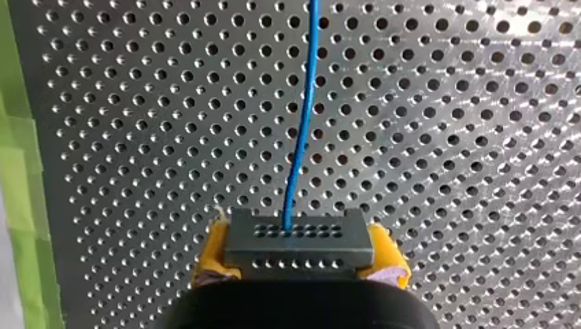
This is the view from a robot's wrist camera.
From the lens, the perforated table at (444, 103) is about 29.8 cm away.
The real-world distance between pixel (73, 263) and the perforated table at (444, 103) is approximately 35.3 cm.
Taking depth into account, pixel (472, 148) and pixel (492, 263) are 10.3 cm apart.
